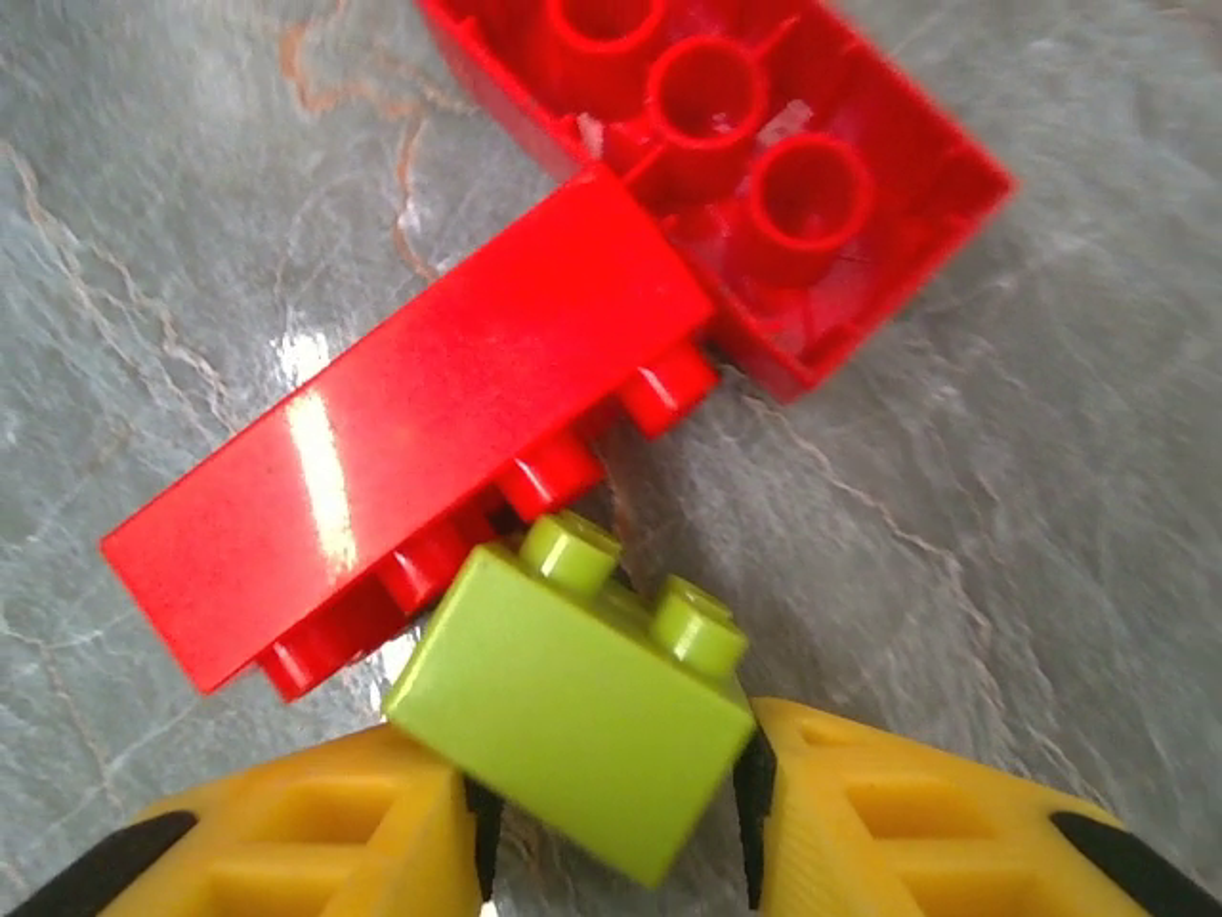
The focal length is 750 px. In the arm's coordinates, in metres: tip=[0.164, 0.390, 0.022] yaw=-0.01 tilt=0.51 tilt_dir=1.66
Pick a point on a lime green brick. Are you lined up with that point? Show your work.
Lime green brick: pixel (587, 702)
Going straight down, the gripper lands at: (621, 733)
Error right in the image ≈ -0.002 m
Error up in the image ≈ 0.010 m
Image right, in the arm's axes = (cos(yaw), sin(yaw)) = (cos(-0.01), sin(-0.01)) = (1.000, -0.010)
Image up, in the arm's axes = (-sin(yaw), cos(yaw)) = (0.010, 1.000)
Move = error right * image right + error up * image up = -0.002 * (1.000, -0.010) + 0.010 * (0.010, 1.000) = (-0.002, 0.010) m
Goal = tip + move = (0.164, 0.390) + (-0.002, 0.010) = (0.162, 0.400) m
Length of the move = sqrt((-0.002)^2 + 0.010^2) = 0.010 m
Lined up (within 0.02 m)? 0.010 < 0.02, so yes
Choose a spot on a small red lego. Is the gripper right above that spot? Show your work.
Small red lego: pixel (294, 553)
Going straight down, the gripper lands at: (621, 733)
Error right in the image ≈ -0.030 m
Error up in the image ≈ 0.024 m
Image right, in the arm's axes = (cos(yaw), sin(yaw)) = (cos(-0.01), sin(-0.01)) = (1.000, -0.010)
Image up, in the arm's axes = (-sin(yaw), cos(yaw)) = (0.010, 1.000)
Move = error right * image right + error up * image up = -0.030 * (1.000, -0.010) + 0.024 * (0.010, 1.000) = (-0.030, 0.024) m
Goal = tip + move = (0.164, 0.390) + (-0.030, 0.024) = (0.134, 0.414) m
Length of the move = sqrt((-0.030)^2 + 0.024^2) = 0.038 m
Lined up (within 0.02 m)? 0.038 >= 0.02, so no
